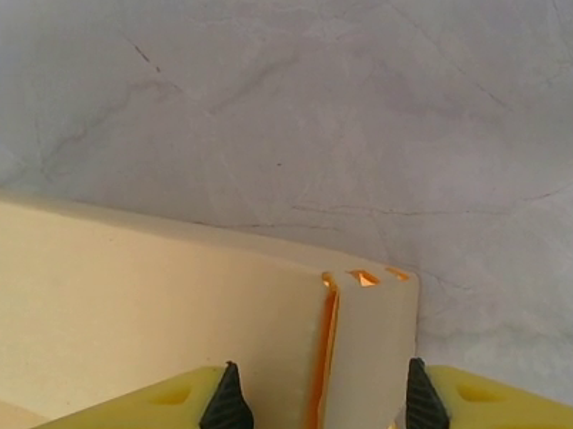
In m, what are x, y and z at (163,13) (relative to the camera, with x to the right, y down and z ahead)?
(-0.051, -0.083, 0.230)

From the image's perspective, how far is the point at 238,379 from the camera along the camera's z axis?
0.095 m

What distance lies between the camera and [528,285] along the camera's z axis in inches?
6.92

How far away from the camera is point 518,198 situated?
7.00 inches

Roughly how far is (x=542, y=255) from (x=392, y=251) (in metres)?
0.048

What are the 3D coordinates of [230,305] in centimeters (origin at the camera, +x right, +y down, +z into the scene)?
(-1.0, 1.6, 10.2)

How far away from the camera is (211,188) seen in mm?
218

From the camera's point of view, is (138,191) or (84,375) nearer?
(84,375)

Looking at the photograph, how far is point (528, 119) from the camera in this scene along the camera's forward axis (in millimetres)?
177

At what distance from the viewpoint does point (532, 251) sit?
176mm

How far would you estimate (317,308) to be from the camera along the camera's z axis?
0.316 feet

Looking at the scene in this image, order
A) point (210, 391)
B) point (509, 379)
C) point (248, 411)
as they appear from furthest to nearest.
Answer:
1. point (509, 379)
2. point (248, 411)
3. point (210, 391)

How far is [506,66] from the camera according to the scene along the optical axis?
0.591 feet

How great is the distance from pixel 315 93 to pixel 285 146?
2.2 cm

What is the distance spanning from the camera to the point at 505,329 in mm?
178

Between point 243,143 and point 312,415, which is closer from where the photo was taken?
point 312,415

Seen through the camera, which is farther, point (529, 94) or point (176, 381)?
point (529, 94)

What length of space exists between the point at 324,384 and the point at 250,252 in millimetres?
26

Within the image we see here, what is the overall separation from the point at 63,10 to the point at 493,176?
0.198m

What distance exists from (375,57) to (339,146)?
3.4 centimetres

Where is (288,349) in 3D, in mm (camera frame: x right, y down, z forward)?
(0, 23, 97)

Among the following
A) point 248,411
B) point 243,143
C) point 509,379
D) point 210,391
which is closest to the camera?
point 210,391

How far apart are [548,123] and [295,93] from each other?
8.8 cm
